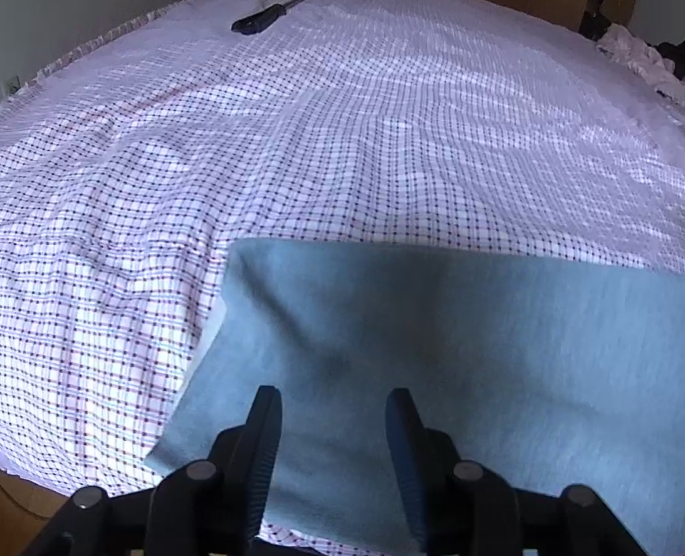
Which object, pixel <571, 491> or pixel <438, 123>, has more distance to the camera?
[A] pixel <571, 491> [B] pixel <438, 123>
Answer:
[B] pixel <438, 123>
Which object, pixel <182, 101> or pixel <512, 213>, has more distance to the camera?
[A] pixel <512, 213> [B] pixel <182, 101>
Answer:
[B] pixel <182, 101>
Which object, pixel <531, 221> or pixel <145, 356>, has more distance to the camera?
[A] pixel <145, 356> [B] pixel <531, 221>
Answer:
[B] pixel <531, 221>
What's the depth of pixel <118, 130> in this frame?
[A] 6.7 cm [B] 28.0 cm [C] 10.8 cm [D] 17.4 cm
Answer:
[B] 28.0 cm
How far apart are pixel <571, 491> and pixel <118, 130> in real space, point to point?
[A] 58.9 cm [B] 37.4 cm [C] 92.8 cm [D] 23.7 cm
Answer:
[B] 37.4 cm
Kindly provide the distance between pixel <438, 123> and pixel <182, 101>.
[A] 33.2 cm [B] 23.4 cm [C] 47.1 cm [D] 16.5 cm
Answer:
[B] 23.4 cm
